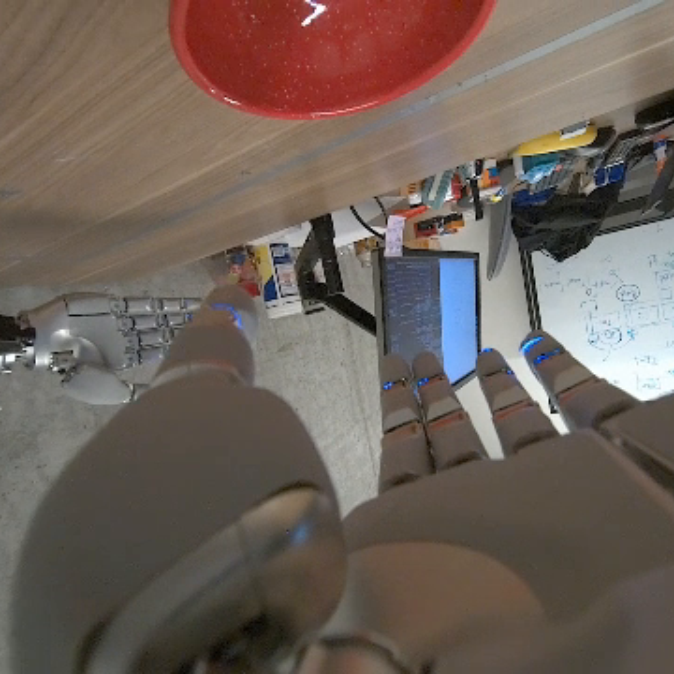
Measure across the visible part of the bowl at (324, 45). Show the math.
Actual size ≈ 15.6 cm
Edges: (178, 59), (454, 59)
Size in pixels = 454 − 178 = 276 px
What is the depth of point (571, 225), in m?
1.61
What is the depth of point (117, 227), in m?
0.61
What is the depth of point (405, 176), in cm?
67.3
